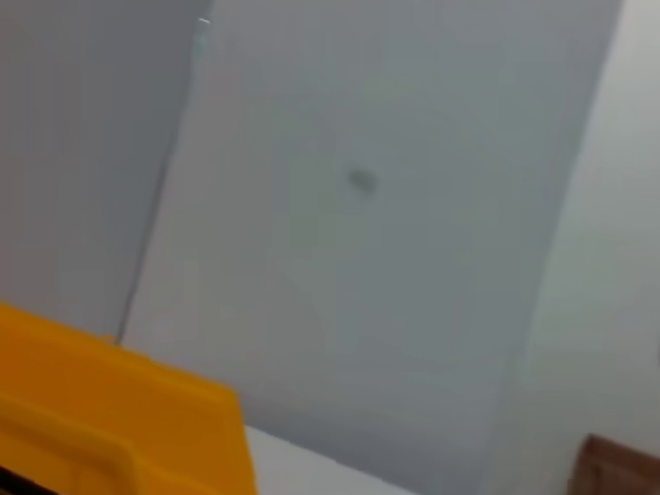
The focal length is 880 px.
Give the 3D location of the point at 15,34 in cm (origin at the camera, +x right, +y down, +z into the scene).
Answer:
(-22.5, -15.3, 63.2)

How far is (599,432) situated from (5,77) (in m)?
2.29

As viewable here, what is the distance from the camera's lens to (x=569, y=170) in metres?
0.89

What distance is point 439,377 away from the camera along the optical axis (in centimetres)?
91.2

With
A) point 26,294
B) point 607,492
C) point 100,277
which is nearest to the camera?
point 26,294

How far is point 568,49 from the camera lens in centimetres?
88.3

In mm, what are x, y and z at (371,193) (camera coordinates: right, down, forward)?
(43, -56, 909)

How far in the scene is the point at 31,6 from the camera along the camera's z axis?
0.64 meters

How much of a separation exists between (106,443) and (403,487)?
1.812 ft

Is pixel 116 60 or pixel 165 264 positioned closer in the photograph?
pixel 116 60

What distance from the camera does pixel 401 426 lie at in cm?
91.8

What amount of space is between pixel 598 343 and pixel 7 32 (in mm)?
2239

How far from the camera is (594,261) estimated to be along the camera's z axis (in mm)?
2244

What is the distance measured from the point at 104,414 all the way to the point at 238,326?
0.37 meters

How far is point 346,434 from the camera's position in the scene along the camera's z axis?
3.033 feet

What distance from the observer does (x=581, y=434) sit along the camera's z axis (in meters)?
2.59

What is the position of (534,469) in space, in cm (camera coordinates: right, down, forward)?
(58.6, 63.7, 255.7)

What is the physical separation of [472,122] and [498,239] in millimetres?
122

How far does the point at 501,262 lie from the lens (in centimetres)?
90.0

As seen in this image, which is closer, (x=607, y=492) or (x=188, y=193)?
(x=188, y=193)

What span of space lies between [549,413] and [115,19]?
212.2 centimetres

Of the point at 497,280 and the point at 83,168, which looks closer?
the point at 83,168

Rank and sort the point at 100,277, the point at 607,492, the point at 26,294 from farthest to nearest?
the point at 607,492 → the point at 100,277 → the point at 26,294
